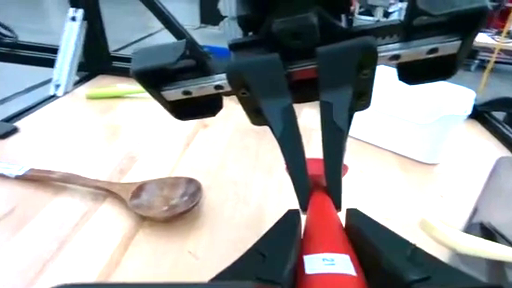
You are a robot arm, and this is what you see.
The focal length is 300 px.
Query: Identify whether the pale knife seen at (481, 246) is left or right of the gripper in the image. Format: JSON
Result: {"estimate": "right"}
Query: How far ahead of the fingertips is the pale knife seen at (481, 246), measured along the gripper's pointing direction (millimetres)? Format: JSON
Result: {"estimate_mm": 81}
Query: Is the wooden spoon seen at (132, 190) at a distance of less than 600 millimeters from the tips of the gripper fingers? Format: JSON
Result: {"estimate": true}
